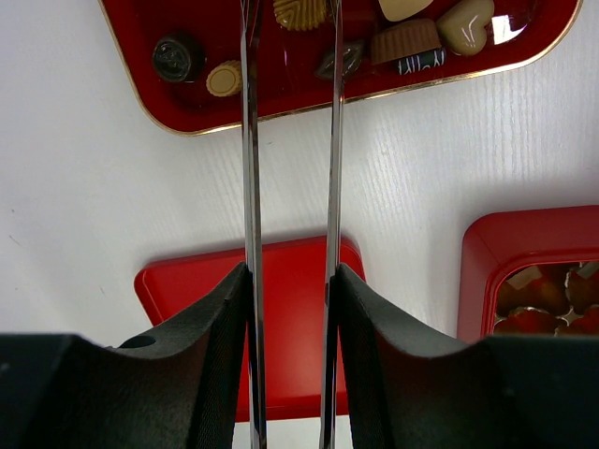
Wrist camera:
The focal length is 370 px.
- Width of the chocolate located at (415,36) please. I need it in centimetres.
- Around 1.7 centimetres
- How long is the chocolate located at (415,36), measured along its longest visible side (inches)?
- Around 1.3 inches
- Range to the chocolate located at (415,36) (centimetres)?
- Around 18.5 centimetres
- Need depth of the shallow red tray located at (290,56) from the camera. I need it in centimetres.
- Around 21.5 centimetres
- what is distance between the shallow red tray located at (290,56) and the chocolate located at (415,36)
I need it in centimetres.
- Around 7.1 centimetres
